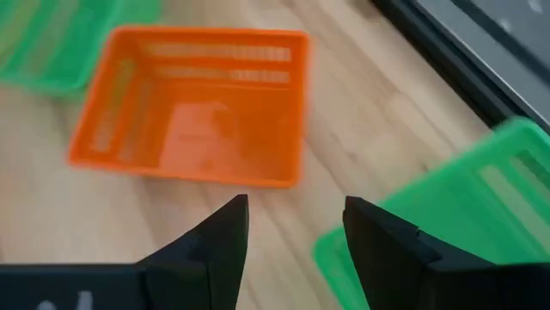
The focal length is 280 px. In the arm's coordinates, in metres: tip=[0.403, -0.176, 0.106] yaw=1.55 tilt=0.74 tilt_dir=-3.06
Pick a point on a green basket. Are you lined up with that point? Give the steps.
Green basket: at (447, 214)
Spot straight below the gripper: (300, 234)
Error right in the picture ≈ 0.110 m
Error up in the picture ≈ 0.013 m
Picture right, in the arm's axes = (cos(yaw), sin(yaw)) = (cos(1.55), sin(1.55)) = (0.021, 1.000)
Picture up, in the arm's axes = (-sin(yaw), cos(yaw)) = (-1.000, 0.021)
Move = error right * picture right + error up * picture up = 0.110 * (0.021, 1.000) + 0.013 * (-1.000, 0.021) = (-0.011, 0.110) m
New position = tip + move = (0.403, -0.176) + (-0.011, 0.110) = (0.392, -0.066) m
Length of the move = sqrt((-0.011)^2 + 0.110^2) = 0.111 m
Lined up (within 0.02 m)? 0.111 >= 0.02, so no
